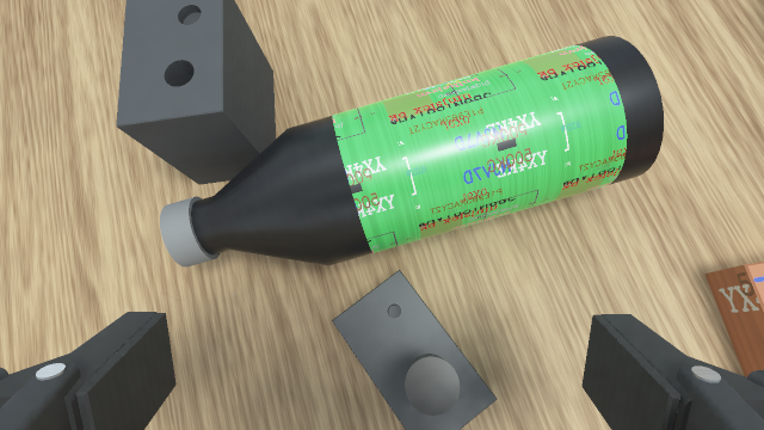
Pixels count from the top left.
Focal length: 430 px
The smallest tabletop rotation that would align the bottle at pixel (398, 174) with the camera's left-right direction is 15 degrees.
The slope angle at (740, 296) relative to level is 90 degrees.
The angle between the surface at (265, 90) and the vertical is 0 degrees.
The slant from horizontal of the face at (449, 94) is 28 degrees.
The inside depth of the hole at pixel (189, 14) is 0.5 centimetres.
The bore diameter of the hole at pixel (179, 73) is 1.3 centimetres.
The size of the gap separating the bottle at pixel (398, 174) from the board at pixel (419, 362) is 1.3 centimetres.
